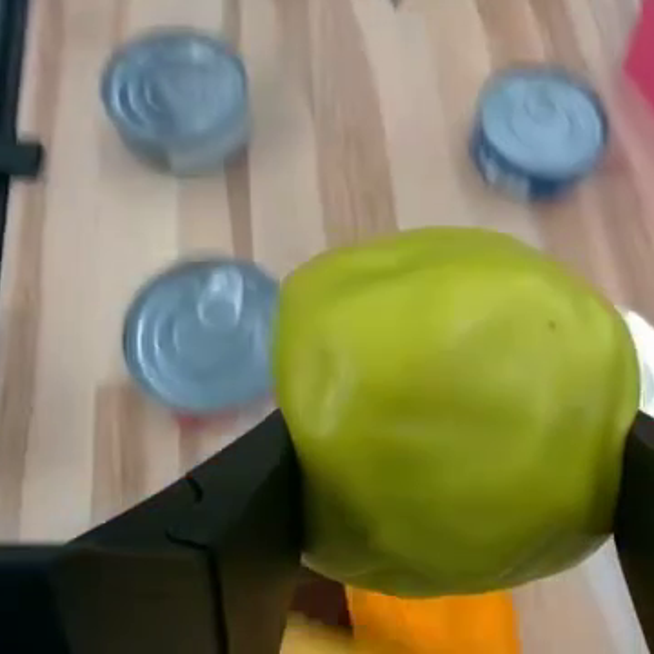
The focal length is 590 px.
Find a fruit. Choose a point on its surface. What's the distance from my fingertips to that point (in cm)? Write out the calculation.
Where the fingertips would meet: pixel (454, 429), depth ≈ 10.9 cm
Fruit: pixel (451, 433), depth ≈ 8.0 cm
Forward = object depth - fingertip depth = 8.0 - 10.9 = -2.9 cm
Right of the fingertips ≈ -0.3 cm
Down from the fingertips ≈ -0.4 cm
Straight-line distance = √(forward² + right² + down²) = √((-2.9)² + (-0.3)² + (-0.4)²) = 2.9 cm
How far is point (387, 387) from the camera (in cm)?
7.9
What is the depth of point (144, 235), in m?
0.35
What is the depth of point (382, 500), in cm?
8.2
